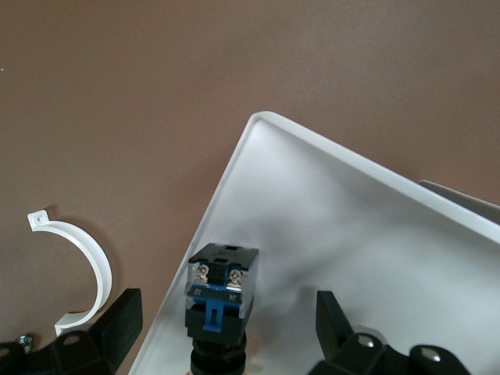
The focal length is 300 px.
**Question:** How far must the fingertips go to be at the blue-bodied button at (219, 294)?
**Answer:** 1 in

